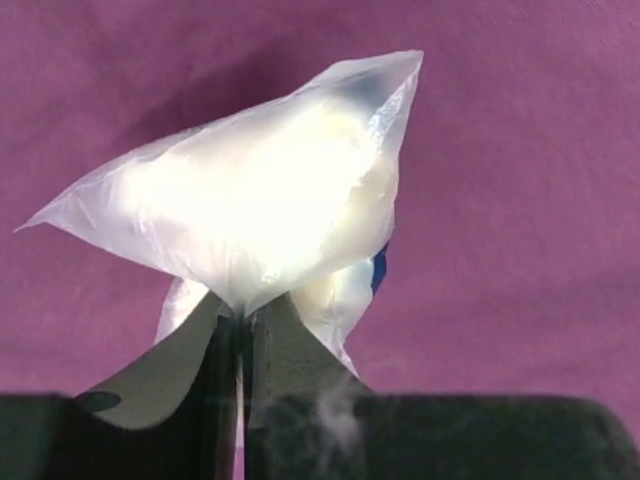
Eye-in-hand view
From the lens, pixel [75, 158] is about 6.9in away.
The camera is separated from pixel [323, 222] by 4.6in.
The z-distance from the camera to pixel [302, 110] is 4.8in.
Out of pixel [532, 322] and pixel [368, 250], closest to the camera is pixel [368, 250].
